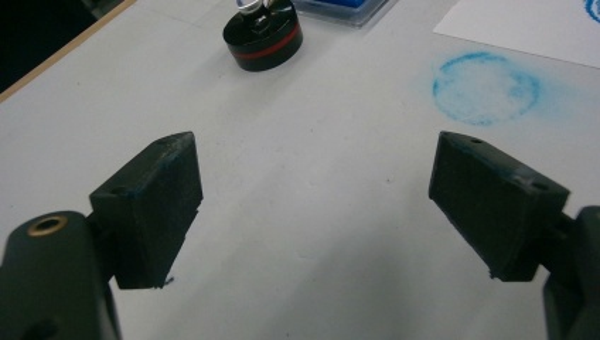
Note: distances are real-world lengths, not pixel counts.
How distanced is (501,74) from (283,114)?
0.381ft

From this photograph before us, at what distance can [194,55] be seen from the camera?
0.253m

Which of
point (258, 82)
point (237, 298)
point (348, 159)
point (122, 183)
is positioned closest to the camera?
point (122, 183)

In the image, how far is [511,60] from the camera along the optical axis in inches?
6.10

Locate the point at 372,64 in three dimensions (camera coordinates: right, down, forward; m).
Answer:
(0.043, -0.064, 0.184)

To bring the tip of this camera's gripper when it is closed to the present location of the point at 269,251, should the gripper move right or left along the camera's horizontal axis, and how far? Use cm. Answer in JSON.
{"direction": "left", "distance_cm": 1.9}

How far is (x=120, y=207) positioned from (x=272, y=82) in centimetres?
15.4

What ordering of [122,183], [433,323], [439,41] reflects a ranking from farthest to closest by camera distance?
[439,41]
[433,323]
[122,183]

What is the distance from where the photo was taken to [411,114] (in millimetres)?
157

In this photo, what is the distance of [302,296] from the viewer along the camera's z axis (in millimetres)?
125

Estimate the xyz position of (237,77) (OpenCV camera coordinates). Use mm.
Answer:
(-45, -67, 219)

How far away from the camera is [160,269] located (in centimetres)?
7.6

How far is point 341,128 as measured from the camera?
0.542 feet

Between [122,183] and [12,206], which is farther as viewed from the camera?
[12,206]

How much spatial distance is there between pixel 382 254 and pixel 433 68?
0.107 m

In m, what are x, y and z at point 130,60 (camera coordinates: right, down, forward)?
(-0.159, -0.103, 0.286)

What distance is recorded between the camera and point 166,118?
8.59 inches

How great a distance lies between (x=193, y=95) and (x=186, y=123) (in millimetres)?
28

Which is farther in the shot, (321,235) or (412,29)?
(412,29)

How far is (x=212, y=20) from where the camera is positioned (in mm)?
278

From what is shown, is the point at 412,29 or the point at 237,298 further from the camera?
the point at 412,29

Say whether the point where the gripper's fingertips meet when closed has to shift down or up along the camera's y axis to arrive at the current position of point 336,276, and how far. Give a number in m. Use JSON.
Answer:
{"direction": "down", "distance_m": 0.048}

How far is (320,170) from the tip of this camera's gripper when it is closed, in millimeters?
48

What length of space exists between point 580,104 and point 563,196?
0.098 m

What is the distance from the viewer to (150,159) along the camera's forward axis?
8.2cm

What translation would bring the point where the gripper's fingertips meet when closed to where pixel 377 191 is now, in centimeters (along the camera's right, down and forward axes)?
(3.0, 1.4, 3.2)

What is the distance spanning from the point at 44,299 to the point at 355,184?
118 mm
